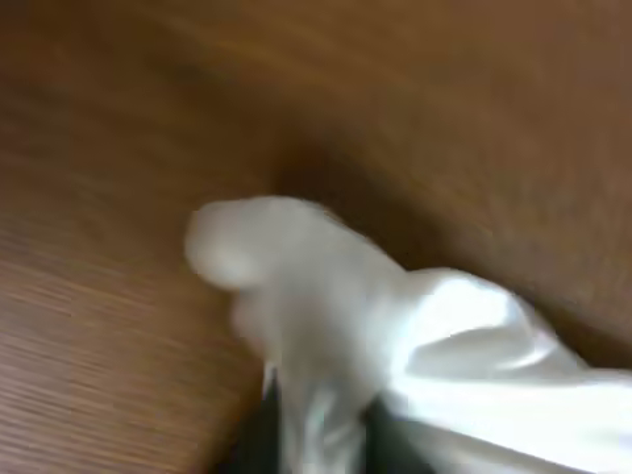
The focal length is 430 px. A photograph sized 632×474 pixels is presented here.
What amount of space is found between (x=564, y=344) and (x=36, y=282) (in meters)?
0.155

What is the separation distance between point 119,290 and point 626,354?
0.164 m

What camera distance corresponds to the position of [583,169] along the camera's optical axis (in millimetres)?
132

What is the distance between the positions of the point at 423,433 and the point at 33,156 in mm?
133

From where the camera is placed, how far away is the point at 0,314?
0.117 metres

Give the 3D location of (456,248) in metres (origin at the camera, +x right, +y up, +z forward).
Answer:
(0.043, -0.003, 0.130)

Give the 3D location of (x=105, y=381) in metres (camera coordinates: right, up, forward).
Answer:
(-0.060, -0.041, 0.122)

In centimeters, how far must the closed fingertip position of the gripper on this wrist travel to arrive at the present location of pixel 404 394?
3.6

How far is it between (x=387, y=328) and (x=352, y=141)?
5.3 cm

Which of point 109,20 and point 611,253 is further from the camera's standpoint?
point 611,253

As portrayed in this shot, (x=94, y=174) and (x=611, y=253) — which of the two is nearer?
(x=94, y=174)

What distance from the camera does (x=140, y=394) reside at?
124 millimetres

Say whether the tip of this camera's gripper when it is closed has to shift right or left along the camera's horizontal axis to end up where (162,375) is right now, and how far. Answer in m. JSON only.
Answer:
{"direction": "left", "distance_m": 0.046}

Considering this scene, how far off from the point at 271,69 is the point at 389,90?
33mm

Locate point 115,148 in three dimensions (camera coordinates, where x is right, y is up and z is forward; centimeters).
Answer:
(-5.4, 2.4, 11.5)

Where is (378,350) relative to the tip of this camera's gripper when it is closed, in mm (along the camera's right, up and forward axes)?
(15, 3, 19)

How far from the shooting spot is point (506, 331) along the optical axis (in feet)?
0.398

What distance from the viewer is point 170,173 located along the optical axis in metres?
0.117

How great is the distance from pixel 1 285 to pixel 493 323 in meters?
0.136

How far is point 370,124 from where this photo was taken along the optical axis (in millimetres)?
122

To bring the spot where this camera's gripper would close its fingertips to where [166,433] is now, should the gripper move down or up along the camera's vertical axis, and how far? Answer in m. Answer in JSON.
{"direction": "down", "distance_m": 0.024}

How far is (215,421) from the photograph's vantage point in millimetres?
128

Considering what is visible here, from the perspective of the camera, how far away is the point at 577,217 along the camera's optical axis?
13.4cm

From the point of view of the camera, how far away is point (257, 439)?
6.5 centimetres
